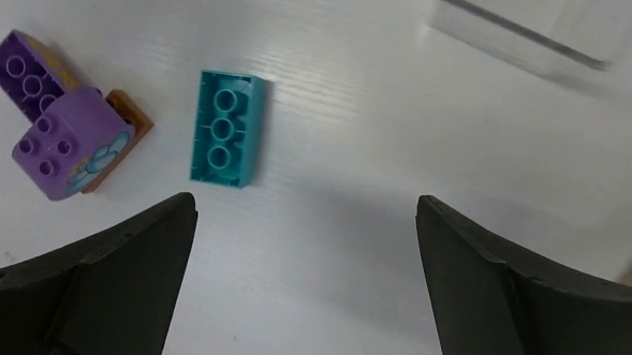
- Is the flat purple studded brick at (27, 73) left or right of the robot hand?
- Left
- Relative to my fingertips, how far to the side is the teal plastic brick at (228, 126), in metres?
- Left: 0.05 m
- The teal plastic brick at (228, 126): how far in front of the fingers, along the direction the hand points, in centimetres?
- Roughly 9 cm
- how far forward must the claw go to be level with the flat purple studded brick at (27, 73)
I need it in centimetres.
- Roughly 12 cm
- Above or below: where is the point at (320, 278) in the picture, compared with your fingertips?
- Below
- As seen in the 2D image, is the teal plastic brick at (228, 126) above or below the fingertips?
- Above
